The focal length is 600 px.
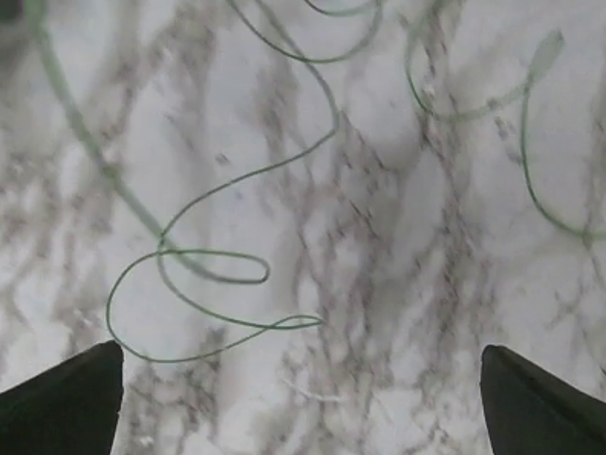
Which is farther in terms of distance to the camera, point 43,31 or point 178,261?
point 43,31

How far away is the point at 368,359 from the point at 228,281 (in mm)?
100

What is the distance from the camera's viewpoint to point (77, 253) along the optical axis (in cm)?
40.4

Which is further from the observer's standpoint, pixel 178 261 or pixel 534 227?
pixel 178 261

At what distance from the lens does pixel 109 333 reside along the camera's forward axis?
1.290ft

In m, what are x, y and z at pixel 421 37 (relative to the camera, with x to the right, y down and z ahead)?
(0.071, -0.113, 0.366)

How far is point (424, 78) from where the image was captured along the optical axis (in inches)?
14.29

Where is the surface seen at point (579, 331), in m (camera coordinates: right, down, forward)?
(0.156, 0.058, 0.327)

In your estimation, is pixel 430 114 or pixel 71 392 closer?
pixel 71 392

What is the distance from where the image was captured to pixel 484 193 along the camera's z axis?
0.348 metres

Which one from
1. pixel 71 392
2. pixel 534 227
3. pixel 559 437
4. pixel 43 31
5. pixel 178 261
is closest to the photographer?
pixel 559 437

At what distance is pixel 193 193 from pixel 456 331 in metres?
0.185

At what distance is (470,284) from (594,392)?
0.092m

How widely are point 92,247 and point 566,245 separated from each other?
0.973 ft

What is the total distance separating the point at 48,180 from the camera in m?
0.415

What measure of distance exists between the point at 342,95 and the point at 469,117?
0.254 ft

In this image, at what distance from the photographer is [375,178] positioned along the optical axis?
0.363 m

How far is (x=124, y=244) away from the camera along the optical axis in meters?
0.397

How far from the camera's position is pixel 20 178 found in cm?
42.0

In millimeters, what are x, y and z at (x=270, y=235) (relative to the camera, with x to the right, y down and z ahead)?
(-20, 5, 375)

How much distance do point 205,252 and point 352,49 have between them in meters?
0.154

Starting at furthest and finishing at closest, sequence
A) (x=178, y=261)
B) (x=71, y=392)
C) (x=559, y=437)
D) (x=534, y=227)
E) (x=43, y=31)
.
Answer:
(x=43, y=31)
(x=178, y=261)
(x=534, y=227)
(x=71, y=392)
(x=559, y=437)

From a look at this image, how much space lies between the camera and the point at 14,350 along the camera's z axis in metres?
0.408
